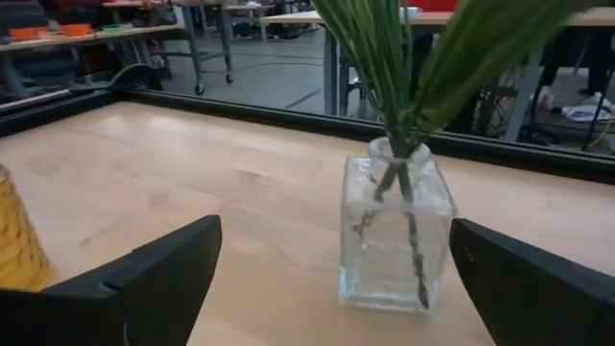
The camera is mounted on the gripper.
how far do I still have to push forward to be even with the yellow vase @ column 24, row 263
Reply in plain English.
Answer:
The approach-axis offset between the TCP and the yellow vase @ column 24, row 263 is 55 millimeters.
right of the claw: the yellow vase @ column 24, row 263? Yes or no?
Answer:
no
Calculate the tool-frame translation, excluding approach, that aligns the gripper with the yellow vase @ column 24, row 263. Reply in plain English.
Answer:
The sideways and vertical offset from the gripper's axis to the yellow vase @ column 24, row 263 is 178 millimeters left and 57 millimeters down.
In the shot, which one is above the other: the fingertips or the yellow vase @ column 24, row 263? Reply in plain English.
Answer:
In the shot, the fingertips are above the yellow vase @ column 24, row 263.
